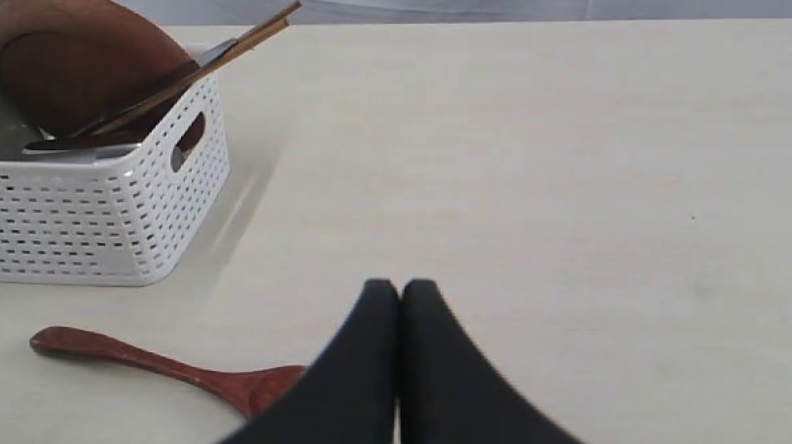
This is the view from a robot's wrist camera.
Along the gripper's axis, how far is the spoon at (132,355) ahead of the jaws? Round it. About 18 cm.
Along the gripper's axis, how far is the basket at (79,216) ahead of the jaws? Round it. About 22 cm.
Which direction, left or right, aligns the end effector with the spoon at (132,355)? Left.
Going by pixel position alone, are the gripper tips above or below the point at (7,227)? Below.
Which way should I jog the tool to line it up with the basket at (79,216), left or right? Left.
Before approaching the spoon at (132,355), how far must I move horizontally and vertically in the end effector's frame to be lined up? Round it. 13 cm left, 14 cm down.
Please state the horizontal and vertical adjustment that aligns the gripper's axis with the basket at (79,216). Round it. 16 cm left, 8 cm down.
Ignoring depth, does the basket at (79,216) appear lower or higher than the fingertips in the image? Higher.
